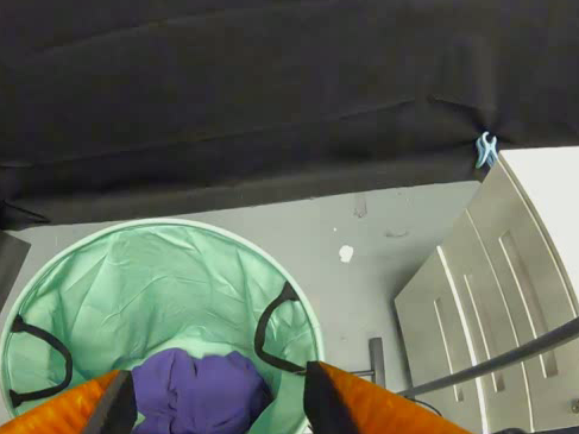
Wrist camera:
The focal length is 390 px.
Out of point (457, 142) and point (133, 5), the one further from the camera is point (457, 142).
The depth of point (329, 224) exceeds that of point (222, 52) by 43.2 cm.
